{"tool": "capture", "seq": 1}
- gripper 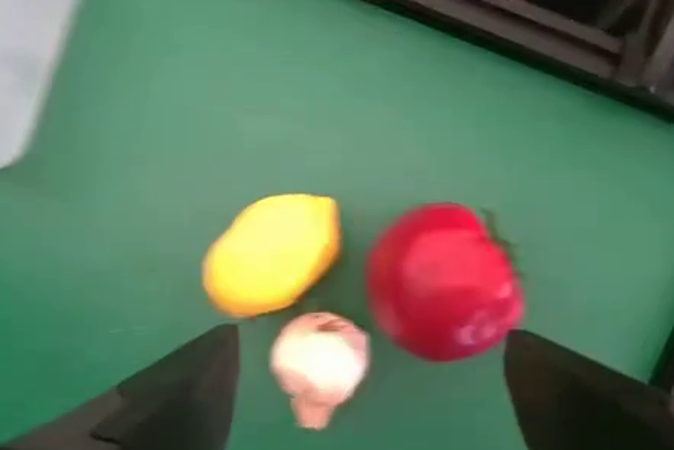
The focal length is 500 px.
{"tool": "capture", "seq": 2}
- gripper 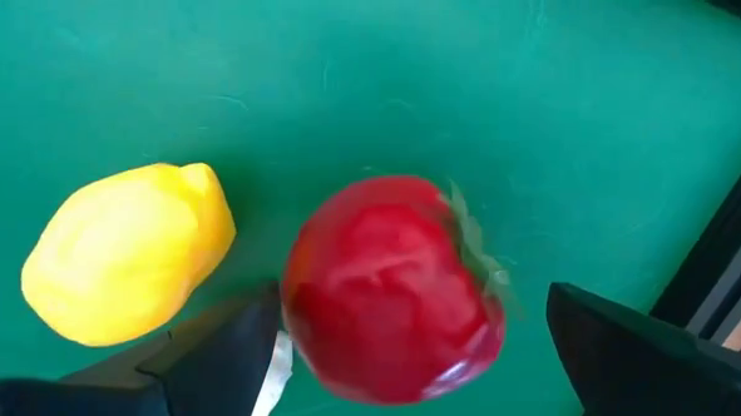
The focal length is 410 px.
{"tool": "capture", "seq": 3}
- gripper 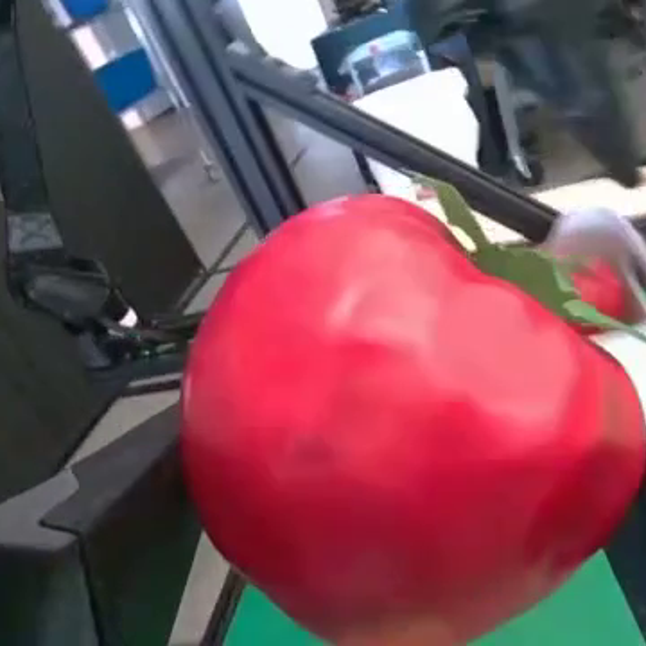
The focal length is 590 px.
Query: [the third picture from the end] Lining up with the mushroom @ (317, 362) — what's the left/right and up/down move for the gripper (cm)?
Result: The end effector points straight at the mushroom @ (317, 362) after shifting 1.7 cm to the left and 6.2 cm down.
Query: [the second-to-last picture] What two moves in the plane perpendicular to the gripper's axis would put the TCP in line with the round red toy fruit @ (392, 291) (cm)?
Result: The in-plane displacement between the gripper axis and the round red toy fruit @ (392, 291) amounts to 0.8 cm to the left and 0.6 cm up.
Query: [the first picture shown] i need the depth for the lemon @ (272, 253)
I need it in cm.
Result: The lemon @ (272, 253) sits 21.3 cm from the camera.
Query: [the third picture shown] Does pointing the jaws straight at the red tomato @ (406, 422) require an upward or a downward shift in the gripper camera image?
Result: As shown by the wrist cam, the gripper reaches the red tomato @ (406, 422) in aim by moving up.
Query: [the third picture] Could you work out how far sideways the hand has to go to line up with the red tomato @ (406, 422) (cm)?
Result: The TCP must translate sideways to align with the red tomato @ (406, 422), by 0.4 cm to the left.
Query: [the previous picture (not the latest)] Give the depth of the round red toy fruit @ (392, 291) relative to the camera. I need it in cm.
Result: The camera sees the round red toy fruit @ (392, 291) at a depth of 10.1 cm.
